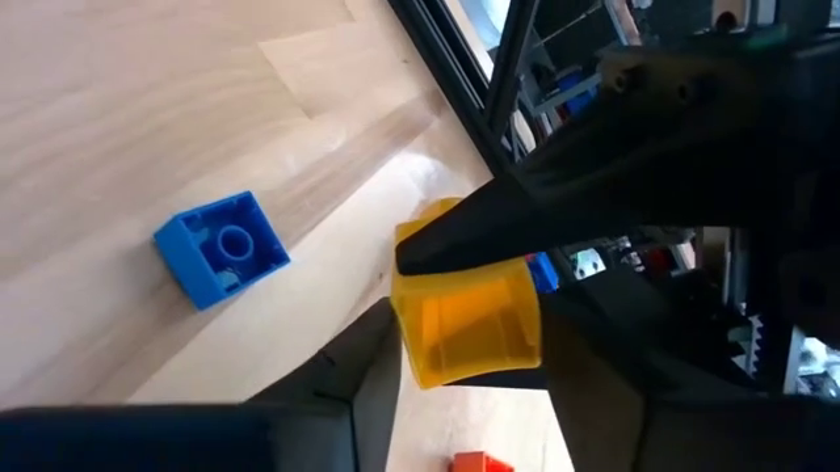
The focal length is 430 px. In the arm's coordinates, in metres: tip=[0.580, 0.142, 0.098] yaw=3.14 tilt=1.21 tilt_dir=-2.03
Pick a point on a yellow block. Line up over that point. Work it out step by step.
Yellow block: pixel (467, 310)
Spot straight below the gripper: (463, 309)
Offset right in the picture ≈ -0.002 m
Offset up in the picture ≈ -0.002 m
Picture right, in the arm's axes = (cos(yaw), sin(yaw)) = (cos(3.14), sin(3.14)) = (-1.000, 0.002)
Picture up, in the arm's axes = (-sin(yaw), cos(yaw)) = (-0.002, -1.000)
Move = offset right × picture right + offset up × picture up = -0.002 × (-1.000, 0.002) + (-0.002) × (-0.002, -1.000) = (0.002, 0.002) m
New position = tip + move = (0.580, 0.142) + (0.002, 0.002) = (0.582, 0.144) m
Distance to move = √(0.002² + 0.002²) = 0.003 m
Lined up before moving (within 0.02 m)? 0.003 < 0.02, so yes
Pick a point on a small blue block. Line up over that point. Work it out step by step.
Small blue block: pixel (219, 247)
Spot straight below the gripper: (463, 309)
Offset right in the picture ≈ -0.038 m
Offset up in the picture ≈ 0.031 m
Picture right, in the arm's axes = (cos(yaw), sin(yaw)) = (cos(3.14), sin(3.14)) = (-1.000, 0.002)
Picture up, in the arm's axes = (-sin(yaw), cos(yaw)) = (-0.002, -1.000)
Move = offset right × picture right + offset up × picture up = -0.038 × (-1.000, 0.002) + 0.031 × (-0.002, -1.000) = (0.038, -0.031) m
New position = tip + move = (0.580, 0.142) + (0.038, -0.031) = (0.618, 0.111) m
Distance to move = √(0.038² + (-0.031)²) = 0.049 m
Lined up before moving (within 0.02 m)? 0.049 ≥ 0.02, so no
